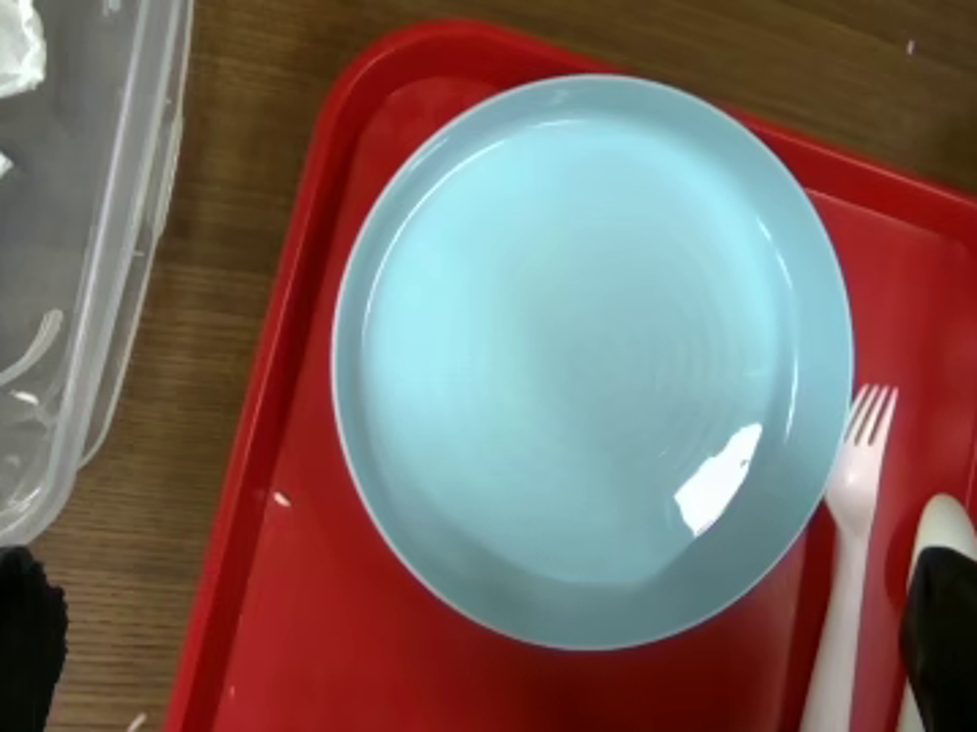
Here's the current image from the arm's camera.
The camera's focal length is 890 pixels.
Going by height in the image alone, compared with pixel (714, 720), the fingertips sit higher.
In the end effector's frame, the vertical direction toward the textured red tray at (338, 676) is down.
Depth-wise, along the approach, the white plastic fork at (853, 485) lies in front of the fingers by 19.2 cm.
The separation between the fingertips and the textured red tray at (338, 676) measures 20.6 cm.
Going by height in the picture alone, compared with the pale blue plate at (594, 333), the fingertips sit lower.
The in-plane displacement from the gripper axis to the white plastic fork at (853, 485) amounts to 13.9 cm to the right and 14.1 cm down.
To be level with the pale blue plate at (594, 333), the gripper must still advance 19.5 cm.
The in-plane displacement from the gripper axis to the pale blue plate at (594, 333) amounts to 3.9 cm to the right and 7.7 cm down.
